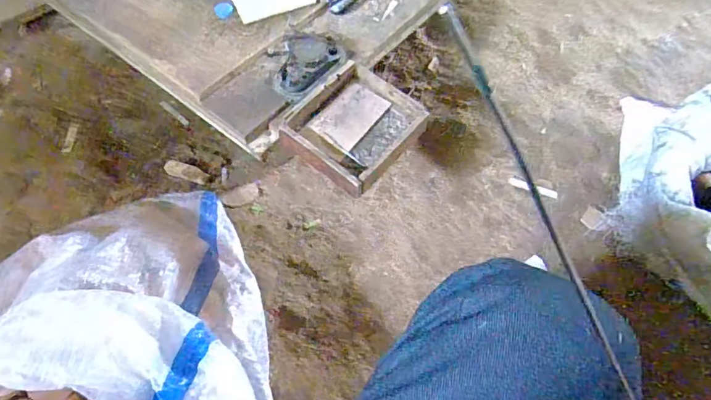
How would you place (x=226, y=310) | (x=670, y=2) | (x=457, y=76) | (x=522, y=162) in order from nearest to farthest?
(x=226, y=310) < (x=522, y=162) < (x=457, y=76) < (x=670, y=2)

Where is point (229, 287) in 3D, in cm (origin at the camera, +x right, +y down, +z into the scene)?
(-16.1, 11.1, 60.2)

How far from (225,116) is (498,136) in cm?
46.8

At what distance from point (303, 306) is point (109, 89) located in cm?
55.9

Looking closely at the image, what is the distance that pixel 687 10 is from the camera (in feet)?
3.32

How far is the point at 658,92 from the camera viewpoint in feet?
2.82

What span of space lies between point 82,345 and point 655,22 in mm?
1131

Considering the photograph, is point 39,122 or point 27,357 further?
point 39,122

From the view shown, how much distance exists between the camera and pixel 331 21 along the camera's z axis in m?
0.72

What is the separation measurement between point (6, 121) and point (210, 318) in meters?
0.58

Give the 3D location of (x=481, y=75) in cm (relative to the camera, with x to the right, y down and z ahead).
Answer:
(24.4, -24.0, 91.3)

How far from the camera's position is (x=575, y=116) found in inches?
32.86

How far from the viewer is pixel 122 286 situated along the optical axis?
1.669 feet

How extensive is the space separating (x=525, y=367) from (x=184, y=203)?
54.3 cm

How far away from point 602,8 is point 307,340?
900 millimetres

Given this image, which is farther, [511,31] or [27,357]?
[511,31]

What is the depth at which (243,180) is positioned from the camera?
31.12 inches

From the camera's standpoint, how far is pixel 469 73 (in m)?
0.91

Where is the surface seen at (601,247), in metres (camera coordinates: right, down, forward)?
(0.380, 0.073, 0.731)

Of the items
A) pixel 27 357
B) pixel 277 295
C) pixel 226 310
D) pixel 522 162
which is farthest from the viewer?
pixel 522 162

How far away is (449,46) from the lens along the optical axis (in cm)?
94.3

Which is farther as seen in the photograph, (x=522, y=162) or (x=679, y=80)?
(x=679, y=80)

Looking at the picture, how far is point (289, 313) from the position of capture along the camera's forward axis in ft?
2.14
